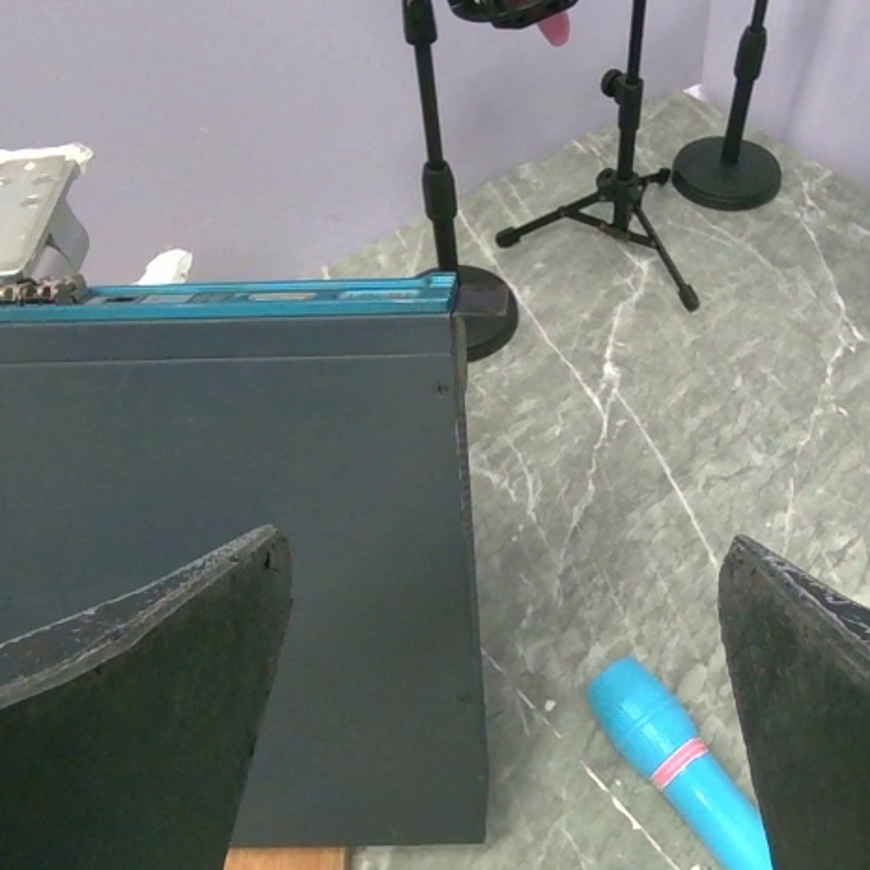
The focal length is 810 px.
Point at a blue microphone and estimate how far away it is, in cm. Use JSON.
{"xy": [646, 723], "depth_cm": 44.7}
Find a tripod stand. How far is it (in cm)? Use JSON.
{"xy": [618, 185], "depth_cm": 70.8}
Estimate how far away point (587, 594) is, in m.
0.541
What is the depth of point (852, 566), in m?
0.552
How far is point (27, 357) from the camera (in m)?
0.303
